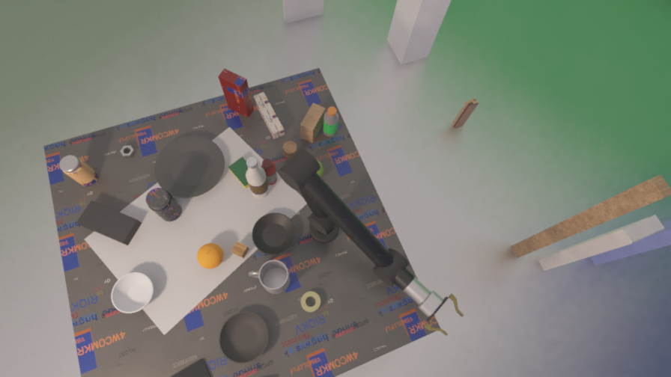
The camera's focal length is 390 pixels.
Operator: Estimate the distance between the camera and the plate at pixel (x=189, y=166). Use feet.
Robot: From the lens, the plate at pixel (x=189, y=166) is about 4.4 ft away.
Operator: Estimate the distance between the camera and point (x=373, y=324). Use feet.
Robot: From the lens, point (x=373, y=324) is about 4.0 ft away.
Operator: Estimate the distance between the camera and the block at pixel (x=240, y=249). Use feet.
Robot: From the lens, the block at pixel (x=240, y=249) is about 4.0 ft away.
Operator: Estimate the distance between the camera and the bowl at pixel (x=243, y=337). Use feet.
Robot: From the lens, the bowl at pixel (x=243, y=337) is about 3.8 ft away.
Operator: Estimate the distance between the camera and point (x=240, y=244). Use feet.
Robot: From the lens, point (x=240, y=244) is about 4.0 ft away.
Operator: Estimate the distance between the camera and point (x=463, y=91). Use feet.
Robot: From the lens, point (x=463, y=91) is about 7.7 ft away.
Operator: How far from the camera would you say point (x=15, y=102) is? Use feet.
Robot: From where the picture was taken, point (x=15, y=102) is about 7.0 ft away.
